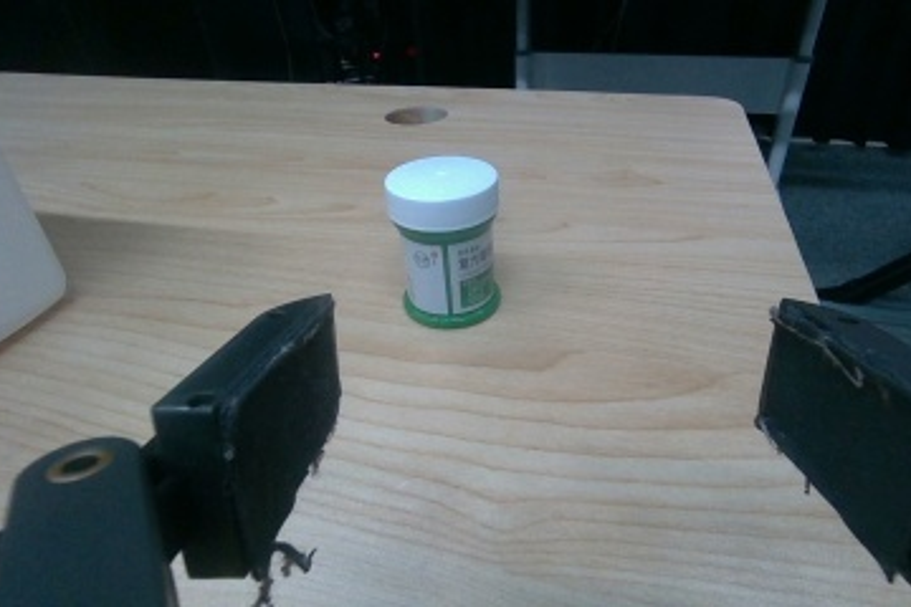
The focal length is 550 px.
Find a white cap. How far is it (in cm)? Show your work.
Pixel: (441, 188)
Endpoints: (388, 194), (497, 194)
Size in the image = 497 - 388 = 109 px
True size ≈ 3.7 cm
Distance from the camera = focal length × true size / size in the image = 550 × 3.7 / 109 = 18.7 cm
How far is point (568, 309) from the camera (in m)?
0.220
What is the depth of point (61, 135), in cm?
42.0
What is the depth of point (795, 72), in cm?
131.9
